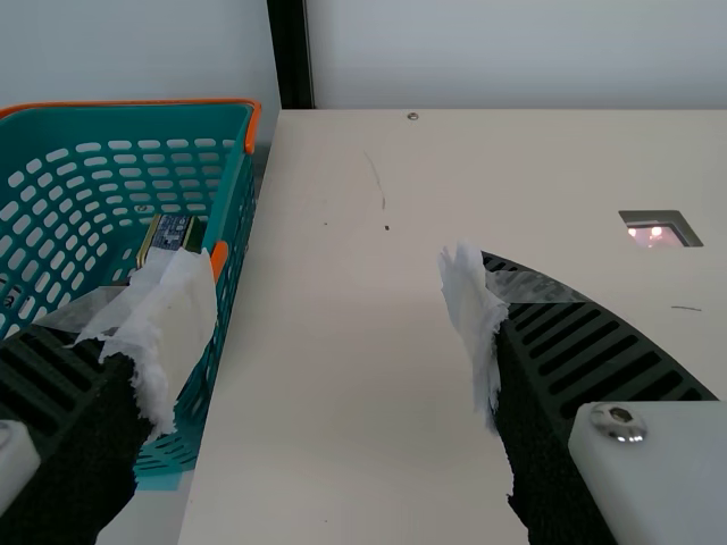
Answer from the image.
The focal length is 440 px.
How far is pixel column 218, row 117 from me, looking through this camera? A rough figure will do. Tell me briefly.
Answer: Roughly 19 in.
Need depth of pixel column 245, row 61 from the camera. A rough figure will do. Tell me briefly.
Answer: 22 in from the camera.
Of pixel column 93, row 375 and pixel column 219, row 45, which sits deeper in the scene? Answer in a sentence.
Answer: Pixel column 219, row 45, it's more distant.
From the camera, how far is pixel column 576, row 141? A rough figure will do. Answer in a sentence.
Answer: That's 20 in.
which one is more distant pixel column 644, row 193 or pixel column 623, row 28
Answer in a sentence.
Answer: Pixel column 623, row 28 is the farther one.
